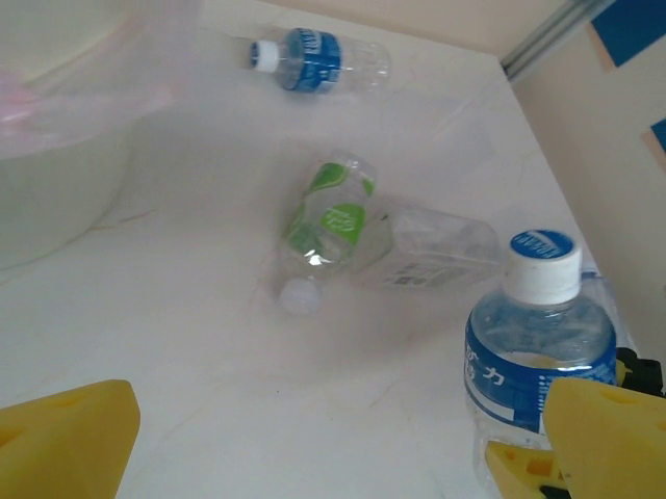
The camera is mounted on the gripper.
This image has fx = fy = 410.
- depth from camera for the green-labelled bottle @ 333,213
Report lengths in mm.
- roughly 356 mm
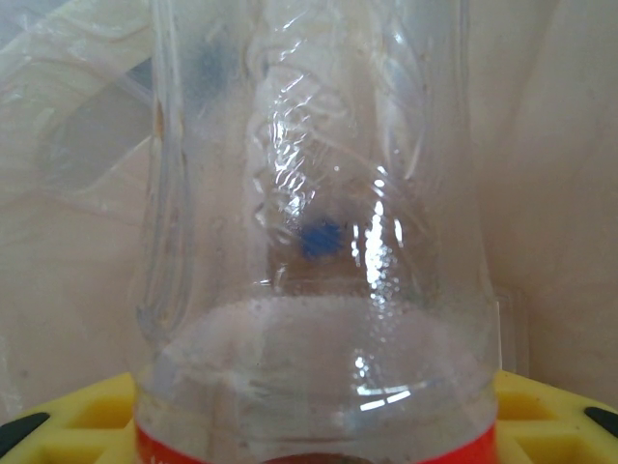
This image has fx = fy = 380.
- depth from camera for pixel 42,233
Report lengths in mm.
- roughly 143 mm
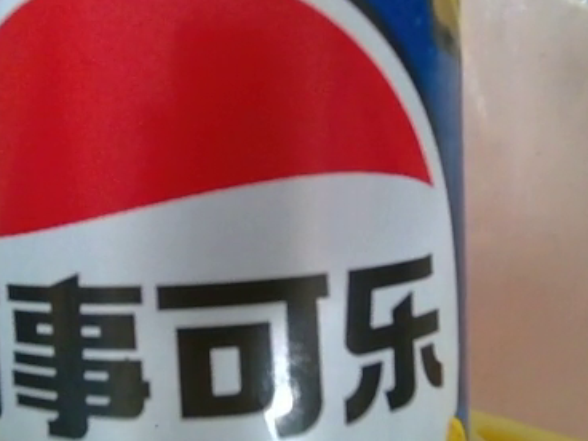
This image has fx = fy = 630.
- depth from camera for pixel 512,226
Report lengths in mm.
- roughly 281 mm
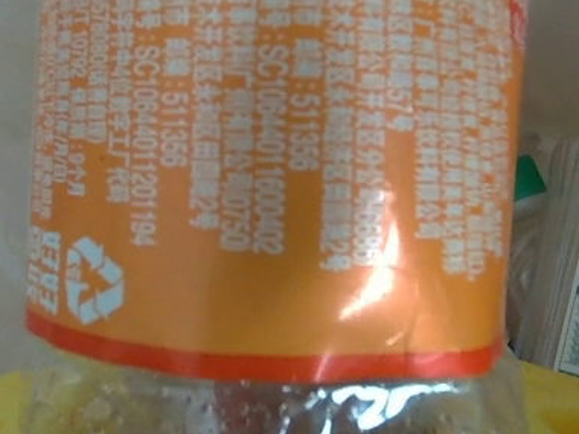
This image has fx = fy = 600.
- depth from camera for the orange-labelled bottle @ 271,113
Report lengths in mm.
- roughly 53 mm
